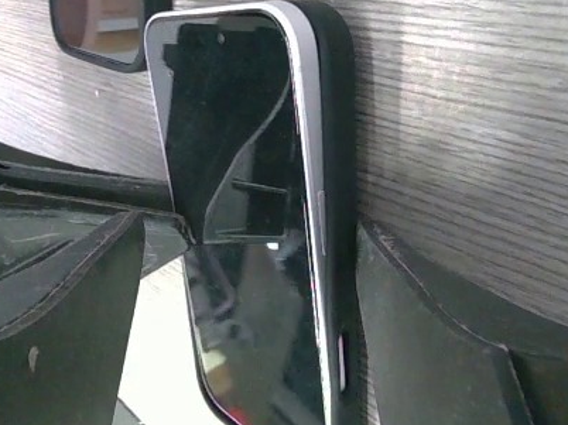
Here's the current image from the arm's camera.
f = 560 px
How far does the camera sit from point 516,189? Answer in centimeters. Point 516,189 sits about 12.2 centimeters away.
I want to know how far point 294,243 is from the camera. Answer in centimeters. Looks like 15.0 centimeters.
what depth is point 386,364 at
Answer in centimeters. Point 386,364 sits about 11.6 centimeters away.
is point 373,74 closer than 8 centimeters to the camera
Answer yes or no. no
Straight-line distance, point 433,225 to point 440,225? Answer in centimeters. Roughly 0.2 centimeters.
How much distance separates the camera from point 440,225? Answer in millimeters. Somewhere near 137 millimeters.
